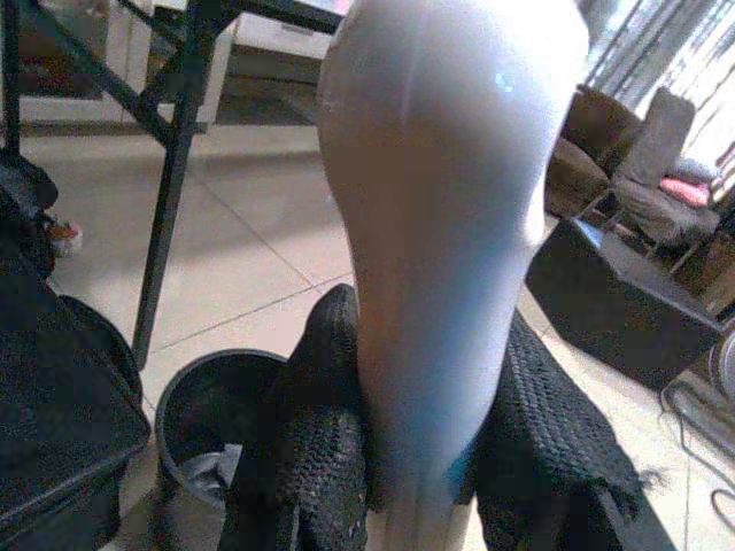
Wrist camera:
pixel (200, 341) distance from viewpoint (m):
0.914
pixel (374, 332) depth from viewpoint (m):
0.058
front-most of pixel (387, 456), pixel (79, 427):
pixel (387, 456)
